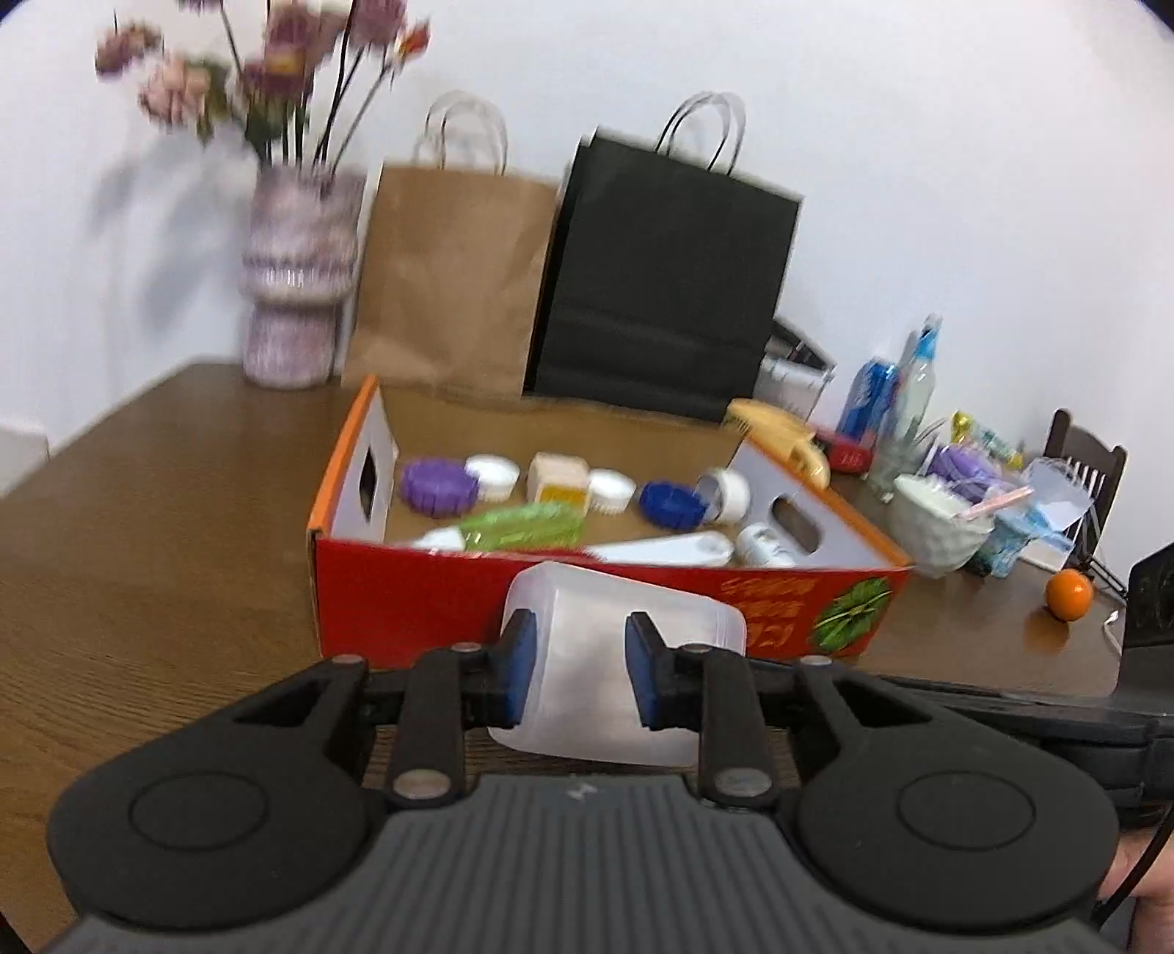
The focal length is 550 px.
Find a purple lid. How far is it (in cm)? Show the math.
Pixel: (434, 485)
Endpoints: (400, 487), (478, 487)
Span in pixels = 478 − 400 = 78 px
Physical span ≈ 5.3 cm
Depth = focal length × physical span / span in pixels = 550 × 5.3 / 78 = 37.4 cm
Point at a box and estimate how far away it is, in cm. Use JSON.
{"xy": [393, 601], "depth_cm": 20.7}
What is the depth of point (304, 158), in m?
0.48
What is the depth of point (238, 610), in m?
0.23
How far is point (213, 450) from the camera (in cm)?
36.8
